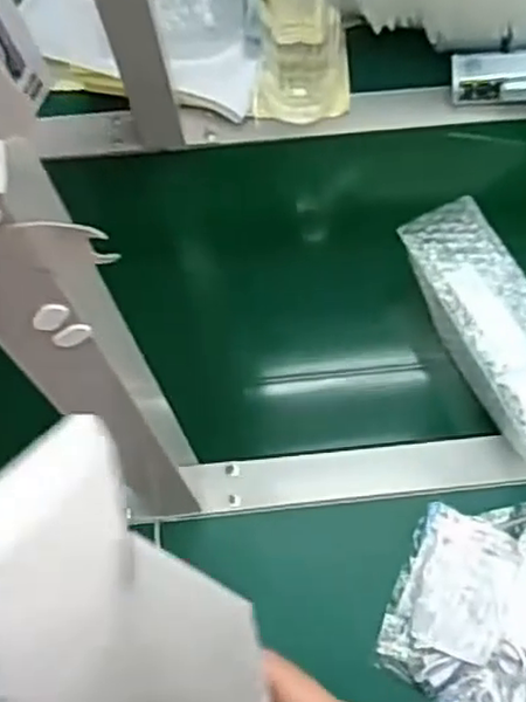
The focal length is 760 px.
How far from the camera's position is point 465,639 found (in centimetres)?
50.5

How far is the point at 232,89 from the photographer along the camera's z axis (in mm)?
730

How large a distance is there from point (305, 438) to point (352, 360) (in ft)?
0.42

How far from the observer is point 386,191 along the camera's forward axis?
33.51 inches

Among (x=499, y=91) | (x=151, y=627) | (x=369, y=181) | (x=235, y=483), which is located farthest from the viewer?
(x=369, y=181)

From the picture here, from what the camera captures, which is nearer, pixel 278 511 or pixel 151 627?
pixel 151 627

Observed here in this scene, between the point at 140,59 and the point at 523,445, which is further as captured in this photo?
the point at 140,59

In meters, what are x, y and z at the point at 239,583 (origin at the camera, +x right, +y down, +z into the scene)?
(-0.019, 0.186, 0.594)

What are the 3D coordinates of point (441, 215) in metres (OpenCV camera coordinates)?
(0.141, -0.103, 0.609)

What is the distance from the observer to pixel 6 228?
0.847ft

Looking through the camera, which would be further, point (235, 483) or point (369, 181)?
point (369, 181)

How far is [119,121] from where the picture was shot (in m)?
0.76

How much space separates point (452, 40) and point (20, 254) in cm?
53.9

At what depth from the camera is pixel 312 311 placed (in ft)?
3.40

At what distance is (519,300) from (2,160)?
1.419 feet

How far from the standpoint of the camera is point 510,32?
26.64 inches

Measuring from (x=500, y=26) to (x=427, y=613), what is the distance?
49.1 centimetres

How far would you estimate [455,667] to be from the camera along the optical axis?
1.664 ft

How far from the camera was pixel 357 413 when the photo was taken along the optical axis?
1052mm

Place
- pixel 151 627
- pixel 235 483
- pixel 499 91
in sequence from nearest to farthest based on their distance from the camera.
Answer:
pixel 151 627
pixel 235 483
pixel 499 91

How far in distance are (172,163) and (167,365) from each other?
0.851ft

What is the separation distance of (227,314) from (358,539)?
18.53 inches

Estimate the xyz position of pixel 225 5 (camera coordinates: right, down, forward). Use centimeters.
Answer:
(-3.0, -30.0, 73.3)
